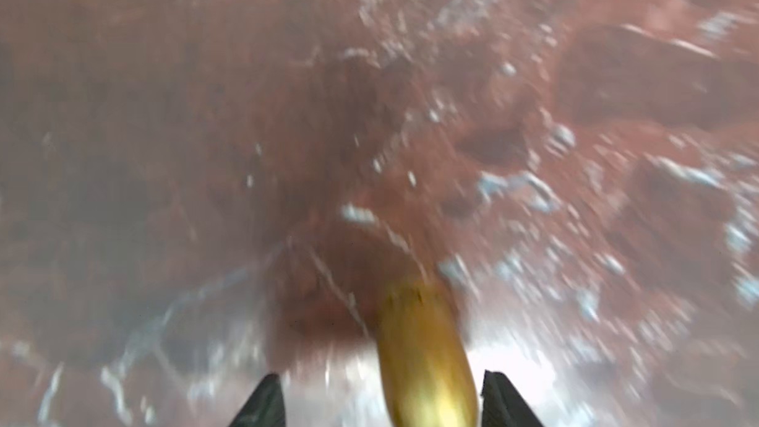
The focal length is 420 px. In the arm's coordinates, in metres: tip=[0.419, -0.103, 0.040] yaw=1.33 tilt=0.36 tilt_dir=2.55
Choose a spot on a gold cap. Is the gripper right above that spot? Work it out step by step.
Gold cap: pixel (423, 375)
Spot straight below the gripper: (377, 359)
Error right in the image ≈ 0.006 m
Error up in the image ≈ 0.015 m, after correcting for the viewing angle (in raw pixels, the point is below the landing spot)
Image right, in the arm's axes = (cos(yaw), sin(yaw)) = (cos(1.33), sin(1.33)) = (0.238, 0.971)
Image up, in the arm's axes = (-sin(yaw), cos(yaw)) = (-0.971, 0.238)
Move = error right × image right + error up × image up = 0.006 × (0.238, 0.971) + 0.015 × (-0.971, 0.238) = (-0.013, 0.009) m
Goal = tip + move = (0.419, -0.103) + (-0.013, 0.009) = (0.406, -0.094) m
Distance to move = √((-0.013)² + 0.009²) = 0.016 m
Lined up (within 0.02 m)? 0.016 < 0.02, so yes
